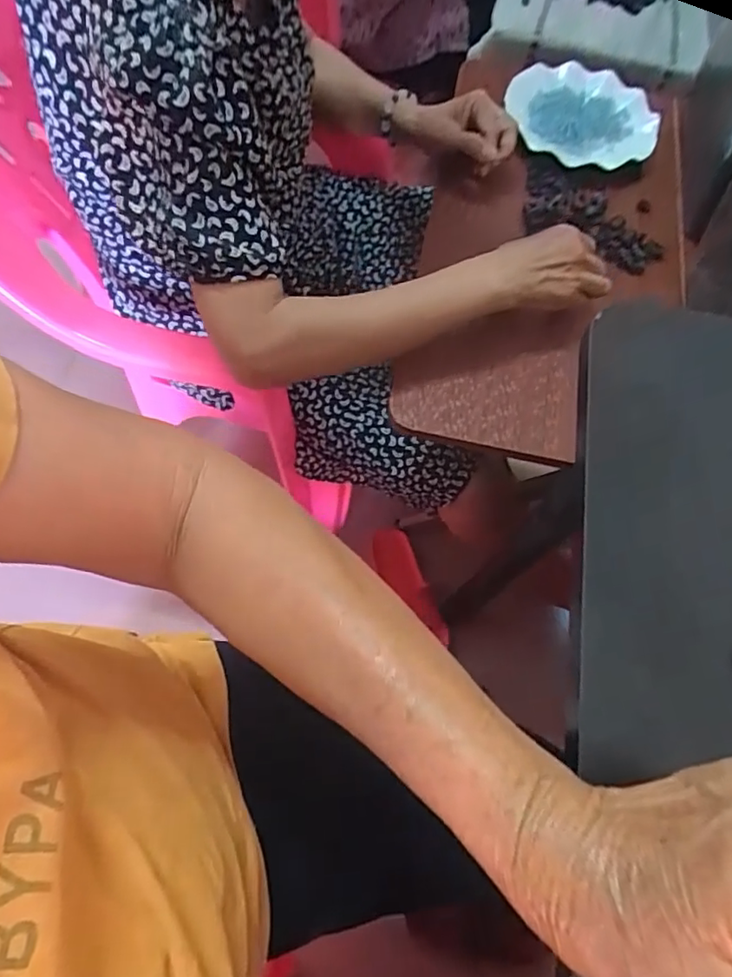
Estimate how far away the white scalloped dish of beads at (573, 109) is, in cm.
71.5
